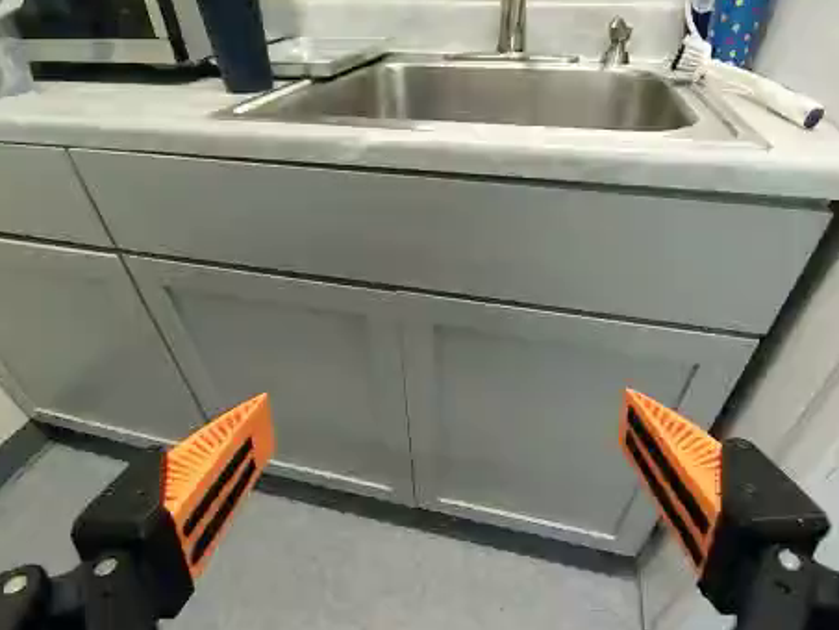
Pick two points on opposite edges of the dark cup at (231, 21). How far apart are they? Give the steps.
True size ≈ 8.1 cm
Endpoints: (204, 27), (262, 16)
Size in pixels = sqrt((262 - 204)^2 + (27 - 16)^2) = 59 px
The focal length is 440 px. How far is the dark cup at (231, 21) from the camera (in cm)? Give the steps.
Distance from the camera = focal length * true size / size in pixels = 440 * 8.1 / 59 = 60.4 cm
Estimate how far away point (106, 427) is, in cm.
107.0
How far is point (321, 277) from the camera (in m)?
0.624
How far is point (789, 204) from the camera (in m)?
0.424
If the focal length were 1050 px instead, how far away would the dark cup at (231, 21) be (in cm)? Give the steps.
Distance from the camera = focal length * true size / size in pixels = 1050 * 8.1 / 59 = 144.2 cm
